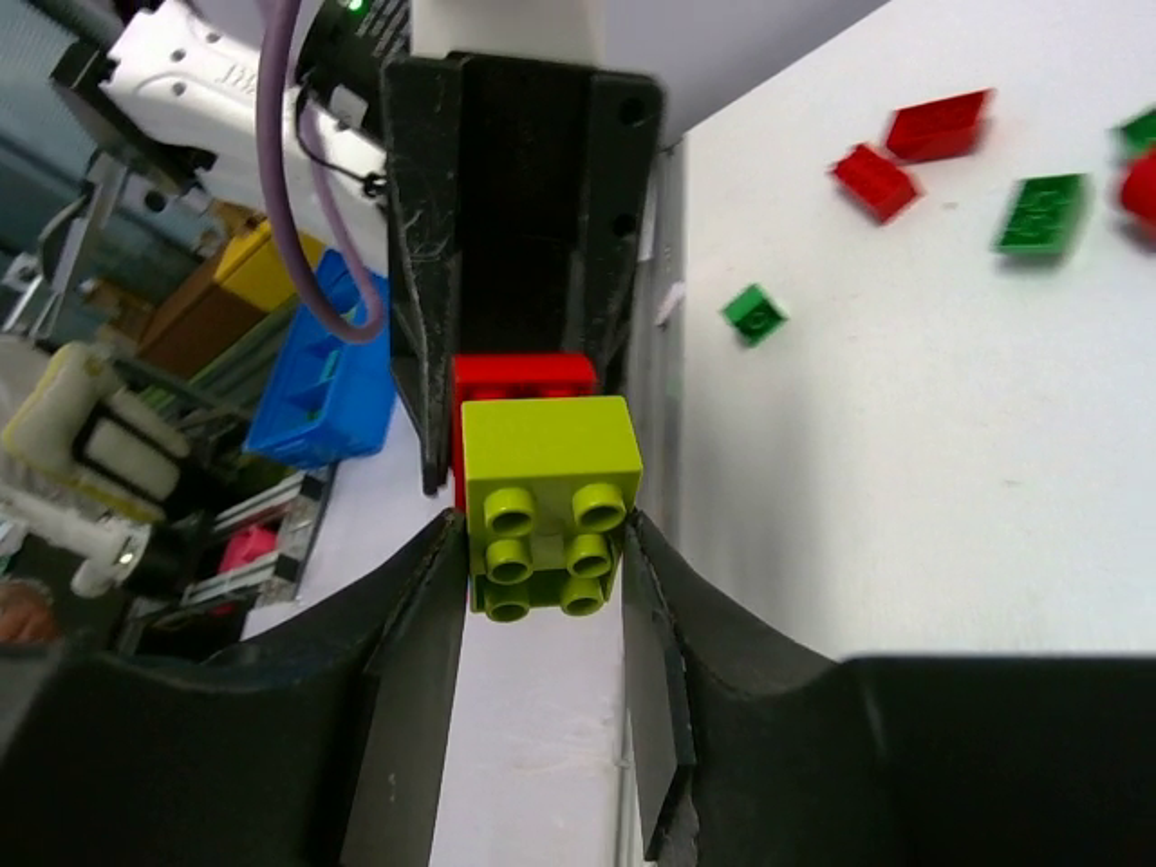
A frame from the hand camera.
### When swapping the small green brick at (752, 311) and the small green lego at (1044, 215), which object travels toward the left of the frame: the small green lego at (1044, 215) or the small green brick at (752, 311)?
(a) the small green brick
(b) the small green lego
b

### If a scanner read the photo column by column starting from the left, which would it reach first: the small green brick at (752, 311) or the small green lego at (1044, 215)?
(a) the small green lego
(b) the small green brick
b

